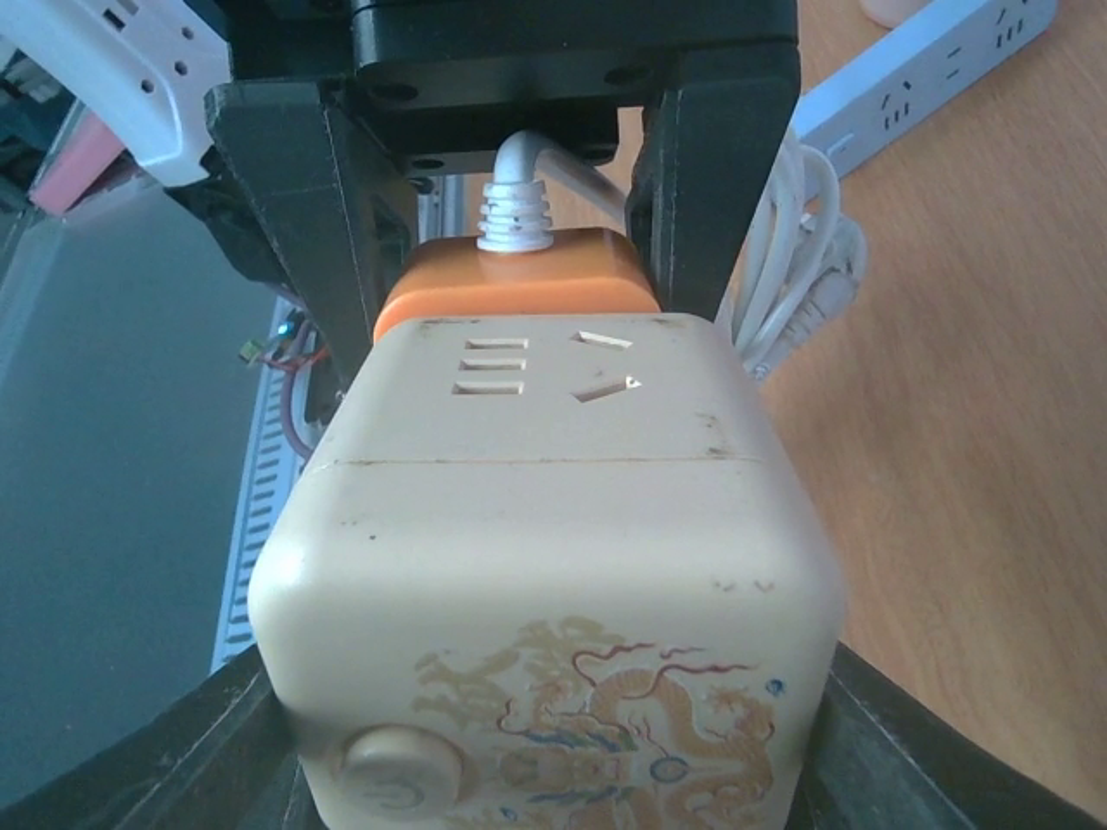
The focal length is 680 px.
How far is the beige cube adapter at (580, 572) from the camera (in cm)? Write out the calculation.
Physical span: about 5.6 cm
Opposite edges: (255, 572), (838, 572)
Span in pixels = 838 - 255 = 583 px
Distance from the camera = focal length * physical span / span in pixels = 680 * 5.6 / 583 = 6.5 cm
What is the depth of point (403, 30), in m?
0.10
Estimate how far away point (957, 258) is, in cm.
32.1
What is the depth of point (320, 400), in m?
0.44
